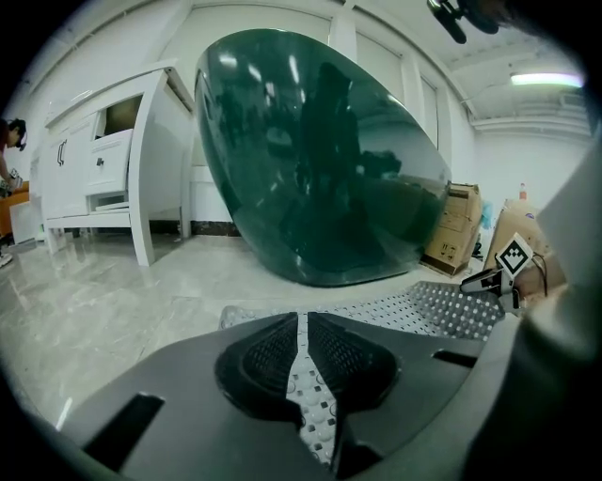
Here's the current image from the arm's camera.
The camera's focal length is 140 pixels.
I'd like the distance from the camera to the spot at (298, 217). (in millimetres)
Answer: Around 317 mm
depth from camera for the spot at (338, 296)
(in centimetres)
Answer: Around 40.5 cm
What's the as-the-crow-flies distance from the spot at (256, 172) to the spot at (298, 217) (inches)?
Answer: Around 5.3 in
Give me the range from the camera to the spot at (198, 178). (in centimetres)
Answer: Around 70.9 cm
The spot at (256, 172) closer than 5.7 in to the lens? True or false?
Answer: False
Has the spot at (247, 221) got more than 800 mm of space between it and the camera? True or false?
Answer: False
